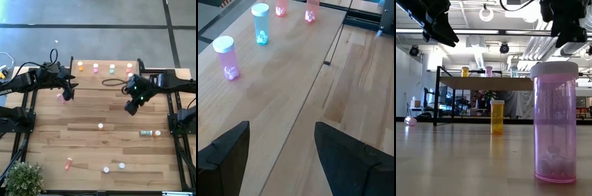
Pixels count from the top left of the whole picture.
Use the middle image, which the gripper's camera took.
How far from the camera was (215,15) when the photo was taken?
2119 mm

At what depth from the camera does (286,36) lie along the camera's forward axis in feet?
1.06

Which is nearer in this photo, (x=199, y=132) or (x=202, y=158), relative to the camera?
(x=202, y=158)

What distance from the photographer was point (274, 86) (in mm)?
253

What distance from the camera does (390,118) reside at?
16.41 inches

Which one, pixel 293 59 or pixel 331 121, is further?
pixel 331 121

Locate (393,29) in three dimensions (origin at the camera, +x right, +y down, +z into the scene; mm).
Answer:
(290, -208, 581)

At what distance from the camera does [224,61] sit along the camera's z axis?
0.22m

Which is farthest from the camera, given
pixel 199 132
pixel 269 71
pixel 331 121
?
pixel 331 121

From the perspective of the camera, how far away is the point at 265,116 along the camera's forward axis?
8.77 inches

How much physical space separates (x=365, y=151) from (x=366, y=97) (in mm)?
396

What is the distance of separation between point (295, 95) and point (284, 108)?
0.03 meters

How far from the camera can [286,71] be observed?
0.893 feet

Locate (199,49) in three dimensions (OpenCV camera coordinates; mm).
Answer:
(-1012, -508, 1720)

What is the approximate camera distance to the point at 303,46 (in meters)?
0.31

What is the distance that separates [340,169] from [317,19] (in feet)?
1.11

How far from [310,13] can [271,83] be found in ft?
0.59
